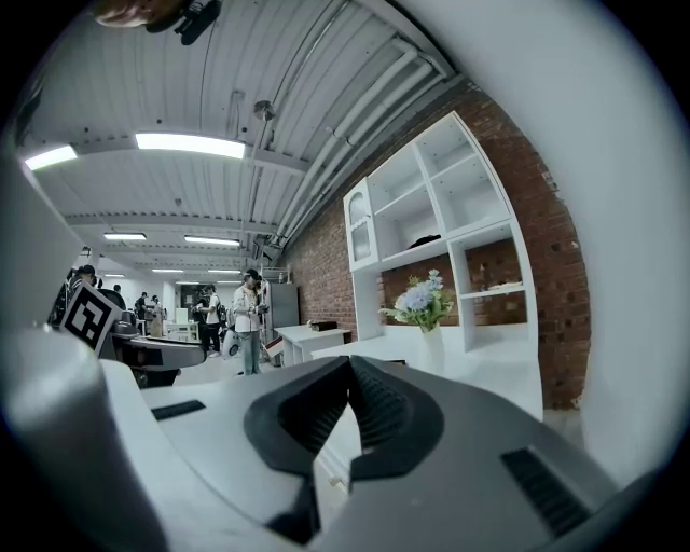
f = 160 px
How far away from the viewer does the spot at [273, 312] sit? Roughly is fine.
approx. 2.6 meters

From where this photo was taken, how far away is the spot at [294, 253]? Roughly is fine.
approx. 3.2 meters

Along the optical axis, what's the offset from the spot at [307, 169] to the spot at [292, 219]? Roughly is fine.
approx. 0.9 meters

The spot at [254, 321] is less than 3.5 meters from camera, true?
yep

Depth of the spot at [271, 285] from the viewer? Roughly is fine.
approx. 2.7 meters

Camera-to-spot at [273, 195] range? Roughly is fine.
approx. 2.4 meters

For the log: distance between the spot at [294, 253] and the spot at [273, 195]? Roughly is fine.
approx. 1.2 meters

